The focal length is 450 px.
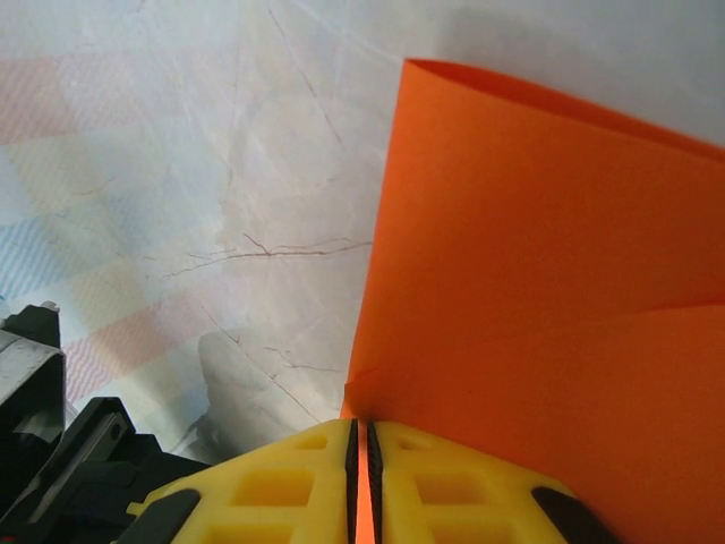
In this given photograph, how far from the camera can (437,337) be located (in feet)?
0.214

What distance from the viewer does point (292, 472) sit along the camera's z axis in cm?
6.9

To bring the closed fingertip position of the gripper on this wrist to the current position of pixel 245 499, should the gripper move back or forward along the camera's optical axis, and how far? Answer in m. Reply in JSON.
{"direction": "back", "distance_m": 0.026}

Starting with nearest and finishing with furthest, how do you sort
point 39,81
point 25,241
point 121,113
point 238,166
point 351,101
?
point 351,101
point 238,166
point 121,113
point 39,81
point 25,241

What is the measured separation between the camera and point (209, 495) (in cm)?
6.2

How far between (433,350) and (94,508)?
0.126 metres

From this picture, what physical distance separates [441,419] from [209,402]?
0.371ft

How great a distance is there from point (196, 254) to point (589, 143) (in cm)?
9.8

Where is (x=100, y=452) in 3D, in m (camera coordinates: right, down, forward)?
(-0.095, 0.066, 0.162)

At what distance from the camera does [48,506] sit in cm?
13.4

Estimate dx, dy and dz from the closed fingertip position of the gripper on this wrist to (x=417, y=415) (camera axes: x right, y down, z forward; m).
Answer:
(0.009, -0.011, -0.017)

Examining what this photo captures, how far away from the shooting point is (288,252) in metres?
0.088

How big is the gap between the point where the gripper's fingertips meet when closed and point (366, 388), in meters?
0.017

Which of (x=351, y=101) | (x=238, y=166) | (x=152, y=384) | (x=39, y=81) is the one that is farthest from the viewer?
(x=152, y=384)

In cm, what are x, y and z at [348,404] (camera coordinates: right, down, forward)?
(-0.2, 2.6, 8.9)

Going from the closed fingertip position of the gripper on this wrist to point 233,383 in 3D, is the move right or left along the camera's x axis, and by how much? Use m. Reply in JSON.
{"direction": "left", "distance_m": 0.039}

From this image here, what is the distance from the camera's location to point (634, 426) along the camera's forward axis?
0.051 meters

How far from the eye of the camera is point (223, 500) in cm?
6.1

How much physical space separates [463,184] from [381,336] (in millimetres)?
31

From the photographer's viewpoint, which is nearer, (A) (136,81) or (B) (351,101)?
(B) (351,101)

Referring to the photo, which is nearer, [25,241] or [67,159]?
[67,159]

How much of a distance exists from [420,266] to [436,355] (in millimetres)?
14

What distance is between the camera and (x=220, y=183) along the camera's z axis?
9.4cm

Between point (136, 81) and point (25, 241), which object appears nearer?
point (136, 81)

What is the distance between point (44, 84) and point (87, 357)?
0.679 ft

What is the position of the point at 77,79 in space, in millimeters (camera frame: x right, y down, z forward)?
(-76, -53, 121)

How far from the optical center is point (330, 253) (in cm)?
7.9
